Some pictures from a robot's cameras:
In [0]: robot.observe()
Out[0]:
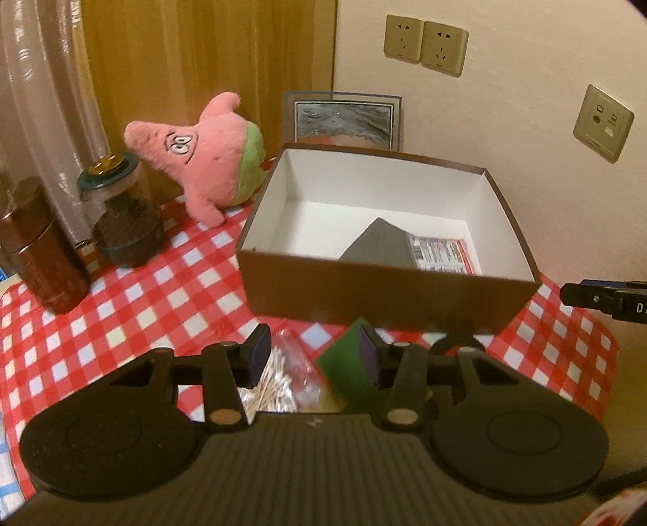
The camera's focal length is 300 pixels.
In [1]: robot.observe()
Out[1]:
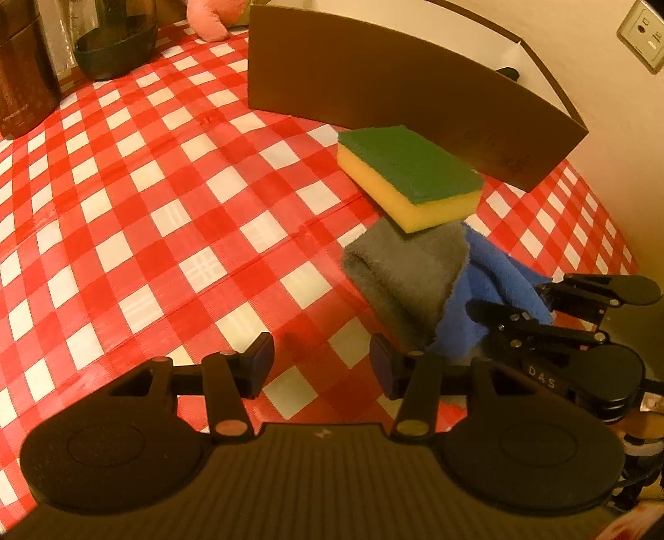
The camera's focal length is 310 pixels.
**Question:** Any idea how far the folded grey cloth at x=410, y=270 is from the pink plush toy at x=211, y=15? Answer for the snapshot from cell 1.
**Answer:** 17 inches

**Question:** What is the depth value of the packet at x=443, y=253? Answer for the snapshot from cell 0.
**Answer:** 17 inches

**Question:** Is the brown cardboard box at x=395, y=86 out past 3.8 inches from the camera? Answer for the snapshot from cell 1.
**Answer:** yep

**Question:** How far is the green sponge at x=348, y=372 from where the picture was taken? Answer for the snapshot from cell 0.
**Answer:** 11 inches

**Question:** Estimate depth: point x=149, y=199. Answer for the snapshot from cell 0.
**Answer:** 16 inches

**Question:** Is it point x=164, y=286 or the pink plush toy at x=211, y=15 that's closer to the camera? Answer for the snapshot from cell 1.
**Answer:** point x=164, y=286

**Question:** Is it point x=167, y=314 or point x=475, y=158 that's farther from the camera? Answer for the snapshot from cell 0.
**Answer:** point x=475, y=158

